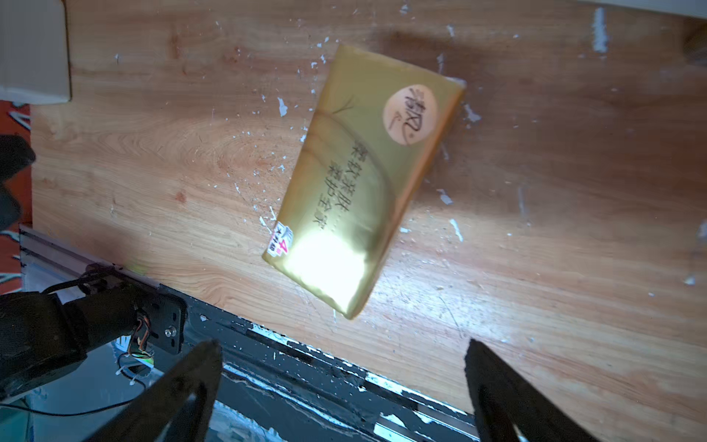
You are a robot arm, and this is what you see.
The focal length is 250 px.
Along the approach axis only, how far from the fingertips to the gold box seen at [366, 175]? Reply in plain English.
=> 90 mm from the fingertips.
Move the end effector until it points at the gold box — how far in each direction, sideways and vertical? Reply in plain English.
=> 12 mm right and 38 mm up in the tool frame.
